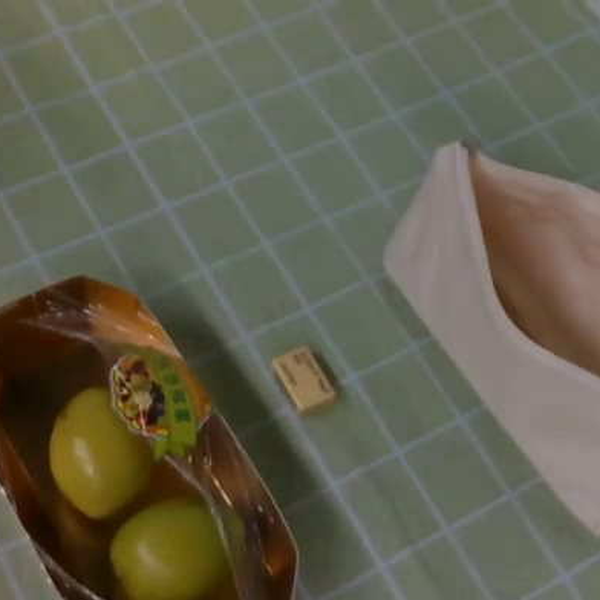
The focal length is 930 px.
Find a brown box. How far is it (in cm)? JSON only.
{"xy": [55, 343], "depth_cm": 47.5}
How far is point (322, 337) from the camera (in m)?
0.526
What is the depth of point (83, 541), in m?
0.442
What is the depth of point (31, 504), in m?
0.443
